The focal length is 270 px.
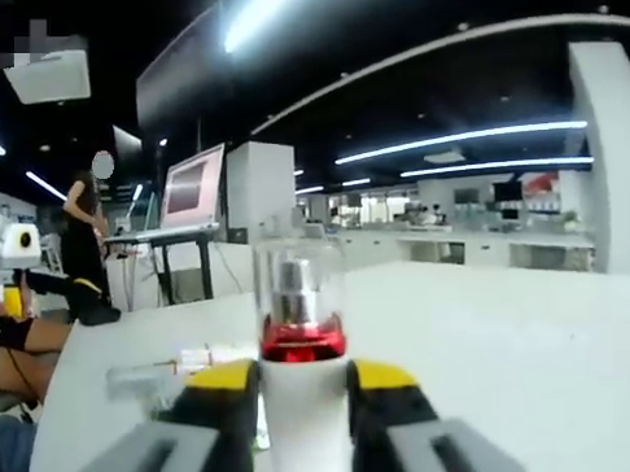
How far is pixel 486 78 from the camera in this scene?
234.4 centimetres

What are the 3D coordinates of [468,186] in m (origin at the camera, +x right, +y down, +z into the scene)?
(2.845, -0.936, 4.437)

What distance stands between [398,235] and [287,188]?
2.690 m

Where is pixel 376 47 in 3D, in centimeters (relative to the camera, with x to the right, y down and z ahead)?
(64.0, -188.0, 220.8)

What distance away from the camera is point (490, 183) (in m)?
4.166

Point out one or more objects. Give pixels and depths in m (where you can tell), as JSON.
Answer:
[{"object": "tabletop", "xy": [559, 365]}, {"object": "white pump bottle", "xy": [301, 385], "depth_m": 0.095}]

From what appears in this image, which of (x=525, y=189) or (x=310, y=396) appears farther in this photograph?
(x=525, y=189)

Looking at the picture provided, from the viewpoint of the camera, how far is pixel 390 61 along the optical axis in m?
2.350

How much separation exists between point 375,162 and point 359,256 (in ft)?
8.898

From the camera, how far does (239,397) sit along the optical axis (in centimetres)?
7.7

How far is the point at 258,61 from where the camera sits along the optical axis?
2494 millimetres

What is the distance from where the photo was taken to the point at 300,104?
343.1cm

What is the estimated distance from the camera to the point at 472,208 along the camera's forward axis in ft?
14.379

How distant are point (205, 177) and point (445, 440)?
2.766 ft

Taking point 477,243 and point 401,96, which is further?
point 401,96

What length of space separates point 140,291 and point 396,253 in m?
2.312

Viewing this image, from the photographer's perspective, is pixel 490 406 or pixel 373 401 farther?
pixel 490 406

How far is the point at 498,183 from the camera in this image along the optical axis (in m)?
4.054
